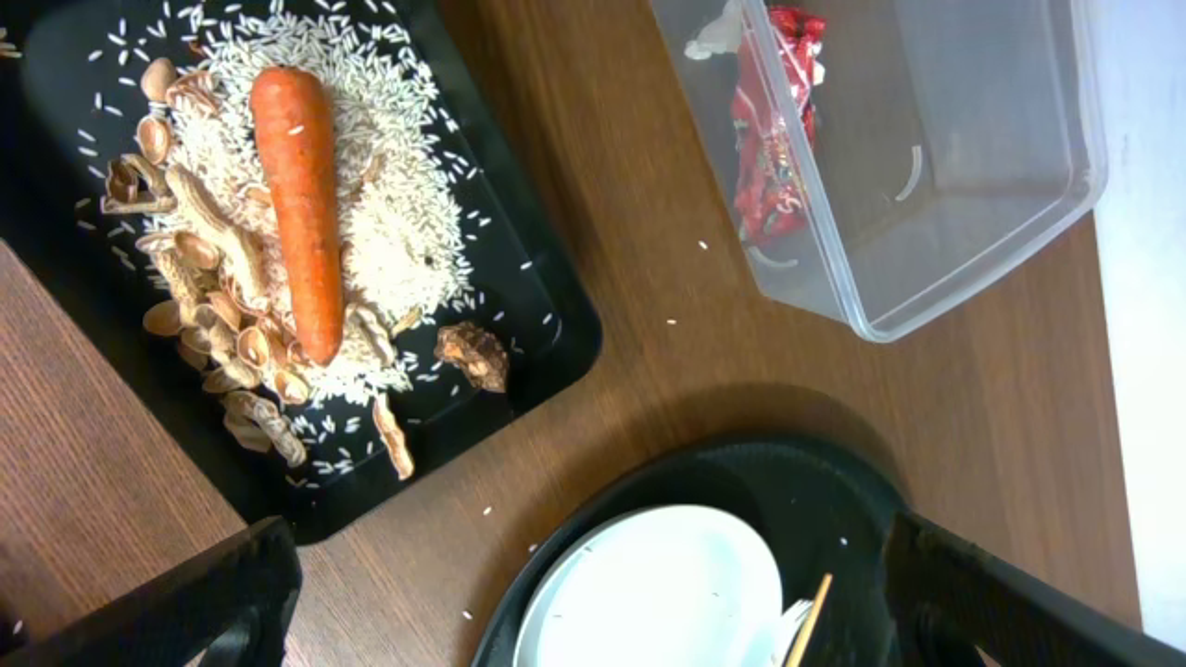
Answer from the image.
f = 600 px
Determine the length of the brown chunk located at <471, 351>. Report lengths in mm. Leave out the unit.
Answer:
42
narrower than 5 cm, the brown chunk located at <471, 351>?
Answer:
Yep
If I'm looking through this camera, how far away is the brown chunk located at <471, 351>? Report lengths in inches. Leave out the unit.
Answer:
12.1
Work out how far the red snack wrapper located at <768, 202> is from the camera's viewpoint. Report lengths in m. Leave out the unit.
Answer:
0.315
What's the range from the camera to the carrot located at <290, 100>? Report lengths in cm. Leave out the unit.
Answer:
24.9
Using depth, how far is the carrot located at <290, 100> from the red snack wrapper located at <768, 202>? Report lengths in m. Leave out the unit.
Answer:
0.229
